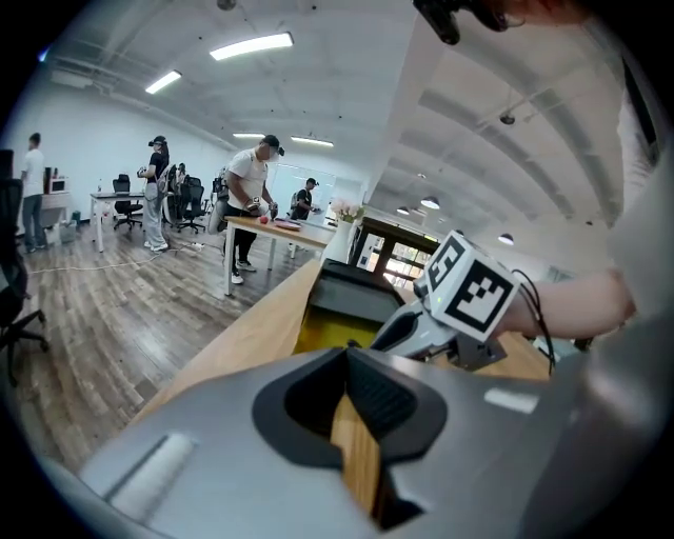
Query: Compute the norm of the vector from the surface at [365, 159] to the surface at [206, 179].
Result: Around 5236 mm
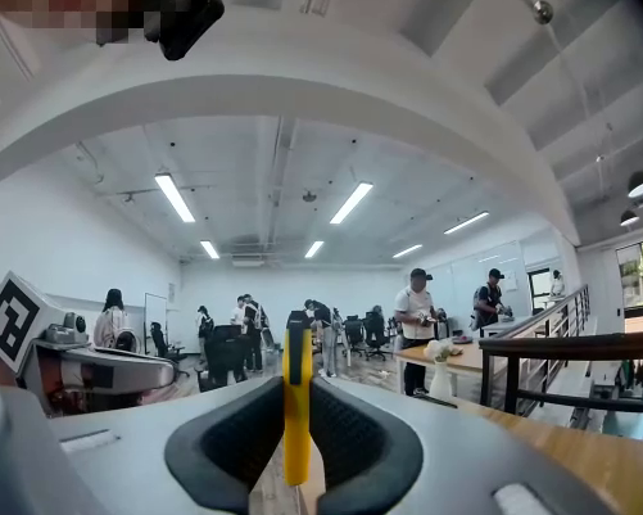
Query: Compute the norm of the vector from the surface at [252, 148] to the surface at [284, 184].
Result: Around 970 mm
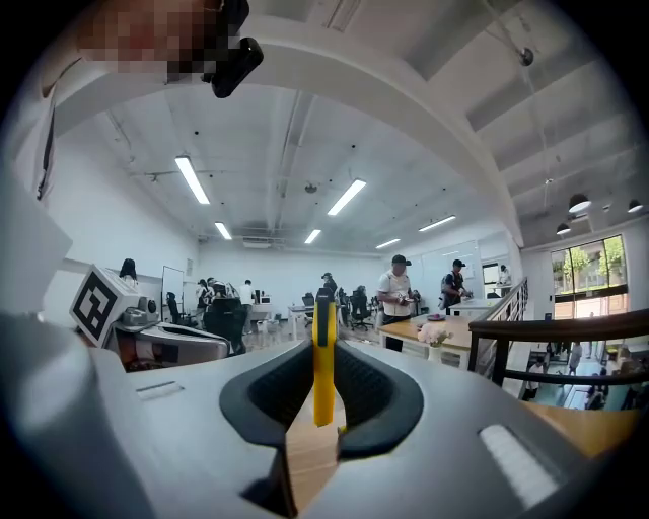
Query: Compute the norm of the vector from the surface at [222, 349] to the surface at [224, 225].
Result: Around 4374 mm
